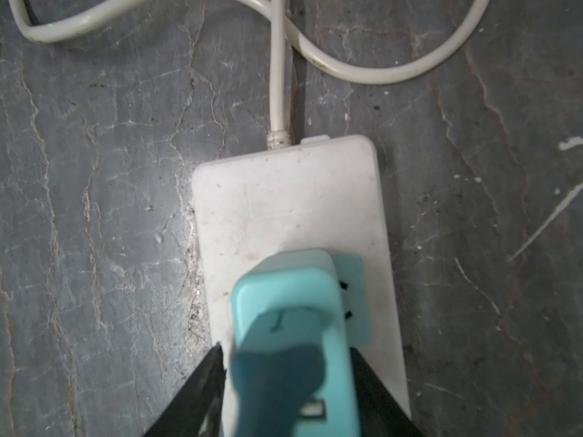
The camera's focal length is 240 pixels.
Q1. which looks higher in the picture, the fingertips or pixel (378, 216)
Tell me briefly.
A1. In the picture, pixel (378, 216) appears higher than the fingertips.

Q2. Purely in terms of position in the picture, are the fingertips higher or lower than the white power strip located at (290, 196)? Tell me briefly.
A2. The fingertips are lower in the picture.

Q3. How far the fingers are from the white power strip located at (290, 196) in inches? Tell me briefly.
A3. My estimate: 2.3 inches.

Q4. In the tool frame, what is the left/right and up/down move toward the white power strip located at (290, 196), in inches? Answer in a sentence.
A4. Move the gripper 0.1 inches to the right and 2.0 inches up.

